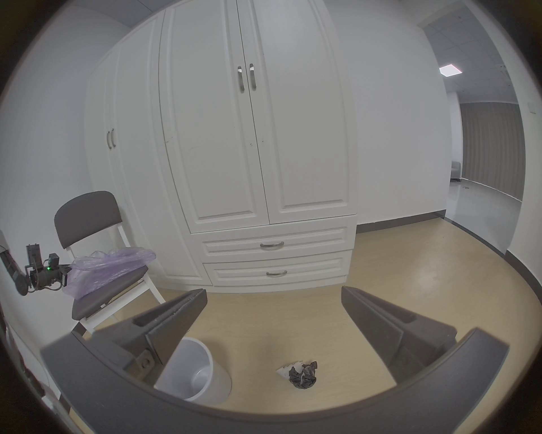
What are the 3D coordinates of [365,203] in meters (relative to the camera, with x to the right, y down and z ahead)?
(0.827, -0.125, 1.152)

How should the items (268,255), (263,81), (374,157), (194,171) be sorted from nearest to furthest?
(263,81), (194,171), (268,255), (374,157)

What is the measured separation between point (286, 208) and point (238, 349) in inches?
26.40

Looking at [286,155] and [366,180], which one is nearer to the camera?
[286,155]

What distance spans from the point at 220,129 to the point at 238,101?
13.0cm

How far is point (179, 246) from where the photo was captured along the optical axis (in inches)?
27.97

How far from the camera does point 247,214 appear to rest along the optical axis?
2.061ft

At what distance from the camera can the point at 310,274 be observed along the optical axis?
2.439 ft

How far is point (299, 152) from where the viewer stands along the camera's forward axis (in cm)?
52.6

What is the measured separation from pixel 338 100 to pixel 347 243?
2.051ft

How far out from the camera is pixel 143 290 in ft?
1.43

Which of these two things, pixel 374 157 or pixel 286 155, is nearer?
pixel 286 155

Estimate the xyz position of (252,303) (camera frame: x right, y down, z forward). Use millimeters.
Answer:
(-107, 487, 762)

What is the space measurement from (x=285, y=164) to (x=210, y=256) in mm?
579

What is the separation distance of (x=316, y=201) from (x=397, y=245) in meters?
0.98

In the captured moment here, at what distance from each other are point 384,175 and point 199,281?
5.331 feet

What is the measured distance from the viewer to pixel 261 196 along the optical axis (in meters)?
0.60

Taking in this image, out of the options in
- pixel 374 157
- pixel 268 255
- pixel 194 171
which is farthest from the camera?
pixel 374 157

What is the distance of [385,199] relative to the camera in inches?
44.30

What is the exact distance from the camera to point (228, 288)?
0.82m

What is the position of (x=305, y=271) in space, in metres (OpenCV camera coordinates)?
(0.184, 0.281, 0.736)

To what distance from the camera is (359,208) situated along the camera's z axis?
116.8 centimetres
